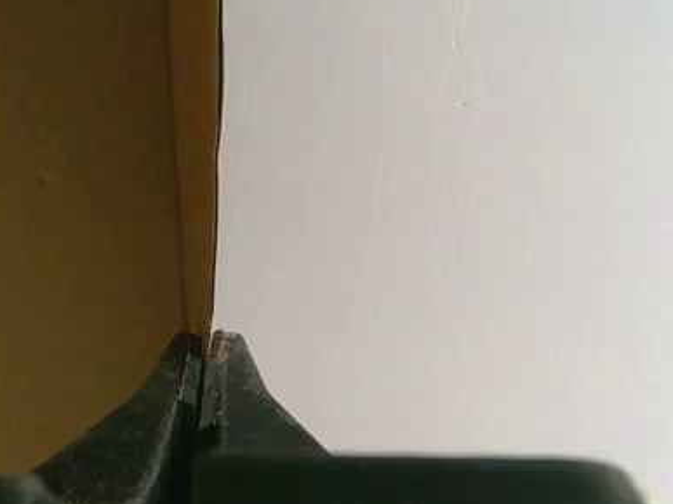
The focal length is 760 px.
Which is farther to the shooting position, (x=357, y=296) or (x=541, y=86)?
(x=357, y=296)

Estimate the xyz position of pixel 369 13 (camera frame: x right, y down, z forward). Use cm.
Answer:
(2.1, -16.2, 51.9)

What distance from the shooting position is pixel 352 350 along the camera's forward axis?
23.66 inches

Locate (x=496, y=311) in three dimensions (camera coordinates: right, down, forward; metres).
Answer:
(0.119, 0.046, 0.592)

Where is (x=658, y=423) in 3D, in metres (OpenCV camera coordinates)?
(0.251, 0.135, 0.625)

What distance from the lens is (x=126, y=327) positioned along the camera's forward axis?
0.177 m

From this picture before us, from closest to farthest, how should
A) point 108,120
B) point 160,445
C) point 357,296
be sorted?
point 160,445 < point 108,120 < point 357,296

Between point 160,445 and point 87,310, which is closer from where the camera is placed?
point 160,445

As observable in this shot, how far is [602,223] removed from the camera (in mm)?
571

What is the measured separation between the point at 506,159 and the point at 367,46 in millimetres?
127

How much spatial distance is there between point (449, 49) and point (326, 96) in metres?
0.089

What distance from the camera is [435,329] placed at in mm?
596

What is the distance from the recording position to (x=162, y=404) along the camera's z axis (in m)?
0.099

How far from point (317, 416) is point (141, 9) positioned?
49.9 cm

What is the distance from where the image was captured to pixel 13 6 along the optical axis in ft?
0.520

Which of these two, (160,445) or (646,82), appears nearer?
(160,445)

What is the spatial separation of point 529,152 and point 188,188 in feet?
1.391

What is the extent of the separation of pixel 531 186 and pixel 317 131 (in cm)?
15.8

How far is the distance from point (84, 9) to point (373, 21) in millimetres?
385

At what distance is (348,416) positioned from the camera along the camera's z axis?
62.1 cm

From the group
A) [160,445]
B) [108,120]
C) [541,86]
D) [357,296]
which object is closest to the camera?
[160,445]

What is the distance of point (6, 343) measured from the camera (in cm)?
17.8

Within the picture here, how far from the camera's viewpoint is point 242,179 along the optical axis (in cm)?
55.4
